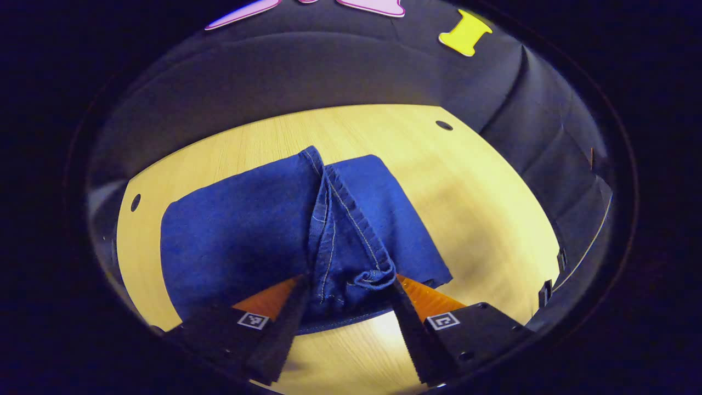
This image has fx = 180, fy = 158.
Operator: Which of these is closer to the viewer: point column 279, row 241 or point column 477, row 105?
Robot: Of point column 279, row 241 and point column 477, row 105, nearest the camera position is point column 279, row 241.
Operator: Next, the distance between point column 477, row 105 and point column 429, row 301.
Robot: Point column 429, row 301 lies at a distance from point column 477, row 105 of about 69.9 cm.
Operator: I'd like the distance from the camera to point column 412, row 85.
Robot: Looking through the camera, point column 412, row 85 is about 31.0 cm away.
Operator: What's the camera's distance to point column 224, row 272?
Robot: The distance from the camera to point column 224, row 272 comes out to 14.3 cm.
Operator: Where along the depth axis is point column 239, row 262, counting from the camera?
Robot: The z-distance from the camera to point column 239, row 262 is 15.1 cm.
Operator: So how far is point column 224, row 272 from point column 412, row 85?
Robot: In the real scene, point column 224, row 272 and point column 412, row 85 are separated by 52.2 cm, point to point.
